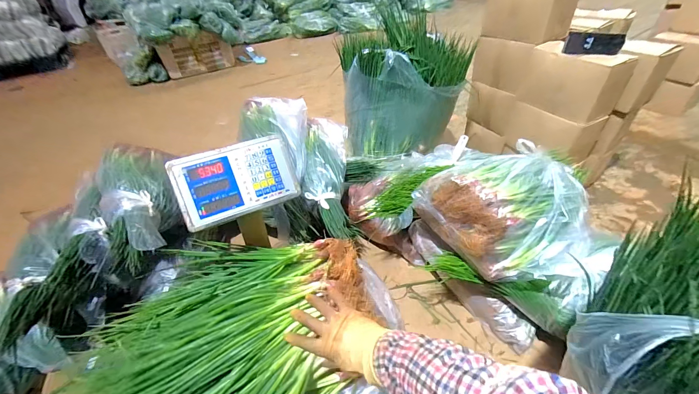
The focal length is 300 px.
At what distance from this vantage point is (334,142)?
3.481 feet

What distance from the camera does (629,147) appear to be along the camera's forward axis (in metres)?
1.482

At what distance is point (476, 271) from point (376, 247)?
409mm

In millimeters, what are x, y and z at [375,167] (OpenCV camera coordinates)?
(91, -104, 1048)

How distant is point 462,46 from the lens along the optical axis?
43.46 inches

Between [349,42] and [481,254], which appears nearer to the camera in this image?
[481,254]

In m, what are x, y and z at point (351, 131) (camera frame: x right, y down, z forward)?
(0.009, -0.271, 1.245)

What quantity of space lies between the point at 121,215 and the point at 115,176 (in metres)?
0.163

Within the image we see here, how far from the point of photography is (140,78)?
2.292 m

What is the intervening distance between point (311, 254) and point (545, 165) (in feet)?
1.956

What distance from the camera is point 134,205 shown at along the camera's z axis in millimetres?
721

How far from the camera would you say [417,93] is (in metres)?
1.137

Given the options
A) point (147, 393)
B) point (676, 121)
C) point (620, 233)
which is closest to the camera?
point (147, 393)

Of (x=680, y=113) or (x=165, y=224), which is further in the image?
(x=680, y=113)

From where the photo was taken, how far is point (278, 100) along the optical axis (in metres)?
1.025

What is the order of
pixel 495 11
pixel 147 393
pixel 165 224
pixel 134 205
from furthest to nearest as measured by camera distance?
pixel 495 11, pixel 165 224, pixel 134 205, pixel 147 393

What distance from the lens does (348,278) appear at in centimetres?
49.7

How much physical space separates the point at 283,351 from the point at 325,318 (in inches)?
3.16

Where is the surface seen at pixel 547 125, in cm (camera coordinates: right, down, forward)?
(73.4, -26.3, 110.9)

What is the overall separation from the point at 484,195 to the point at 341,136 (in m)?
0.605

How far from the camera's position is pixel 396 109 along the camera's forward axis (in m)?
1.158

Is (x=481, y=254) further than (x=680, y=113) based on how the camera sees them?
No

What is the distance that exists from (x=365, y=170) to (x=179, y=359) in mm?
756
